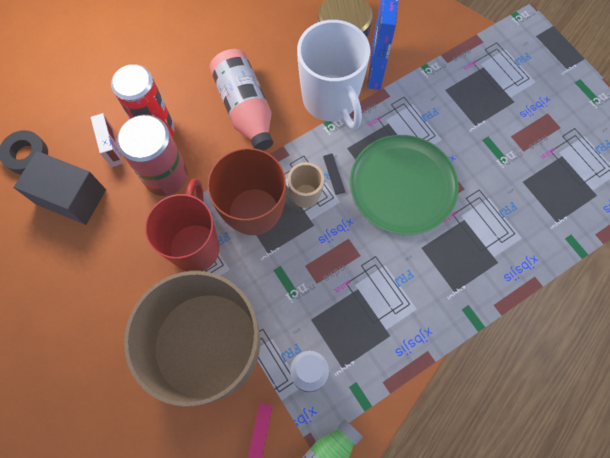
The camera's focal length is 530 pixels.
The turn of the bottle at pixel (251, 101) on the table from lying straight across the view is 68°.
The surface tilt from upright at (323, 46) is 3°.
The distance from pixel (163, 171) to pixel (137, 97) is 3.9 inches.
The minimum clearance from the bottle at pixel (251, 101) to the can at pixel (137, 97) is 3.1 inches.
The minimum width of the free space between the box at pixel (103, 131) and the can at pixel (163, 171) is 1.4 inches.
